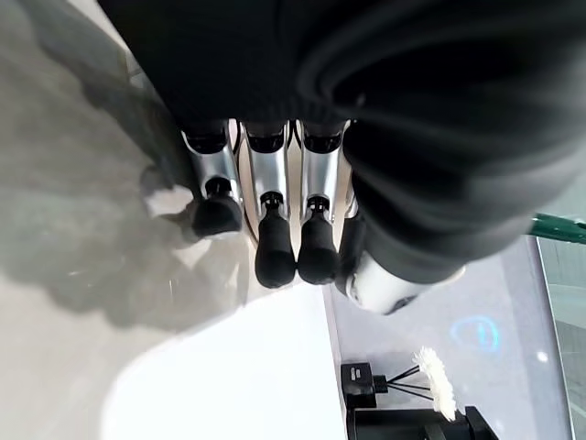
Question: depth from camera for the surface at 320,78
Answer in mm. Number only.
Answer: 60

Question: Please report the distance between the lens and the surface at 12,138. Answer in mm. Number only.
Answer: 63

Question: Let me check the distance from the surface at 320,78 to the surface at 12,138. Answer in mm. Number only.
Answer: 70

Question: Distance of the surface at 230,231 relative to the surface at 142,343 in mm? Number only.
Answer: 48

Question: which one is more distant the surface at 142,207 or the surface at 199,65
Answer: surface at 142,207

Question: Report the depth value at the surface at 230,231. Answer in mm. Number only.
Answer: 115

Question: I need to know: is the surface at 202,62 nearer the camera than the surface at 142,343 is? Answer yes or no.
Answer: Yes

